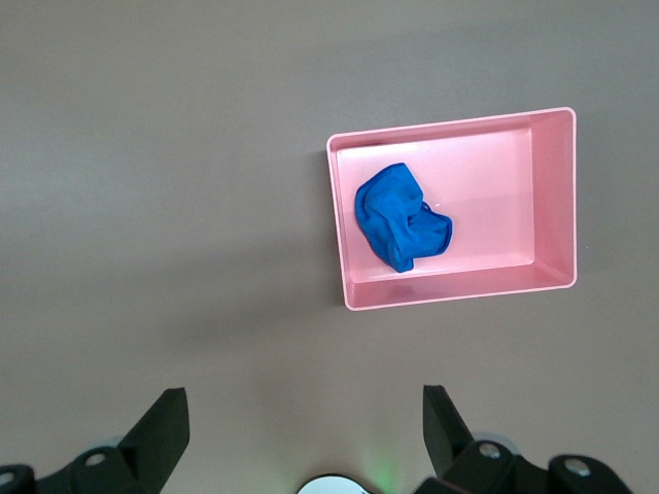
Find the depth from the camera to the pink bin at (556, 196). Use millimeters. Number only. 563
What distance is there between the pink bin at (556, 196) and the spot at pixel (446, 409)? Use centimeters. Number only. 53.4
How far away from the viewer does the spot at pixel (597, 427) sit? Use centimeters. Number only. 69.0
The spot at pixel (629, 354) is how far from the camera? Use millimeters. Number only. 664
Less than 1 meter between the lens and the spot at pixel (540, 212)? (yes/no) Yes.
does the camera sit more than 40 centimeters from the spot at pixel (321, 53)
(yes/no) Yes.
